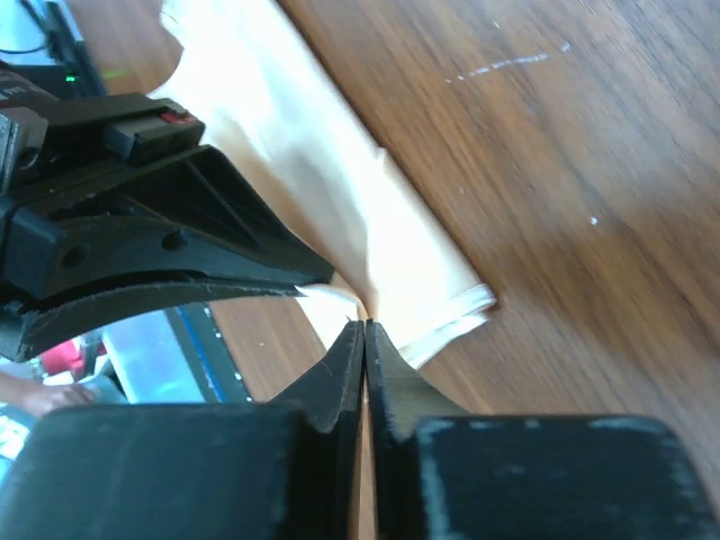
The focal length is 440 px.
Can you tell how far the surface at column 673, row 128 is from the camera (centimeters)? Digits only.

11.6

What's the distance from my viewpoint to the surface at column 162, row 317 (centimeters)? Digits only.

50.6

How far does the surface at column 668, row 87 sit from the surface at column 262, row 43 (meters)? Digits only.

0.187

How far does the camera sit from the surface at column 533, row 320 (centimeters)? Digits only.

16.4

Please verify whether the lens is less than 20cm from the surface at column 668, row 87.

Yes

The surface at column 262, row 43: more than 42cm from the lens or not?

No

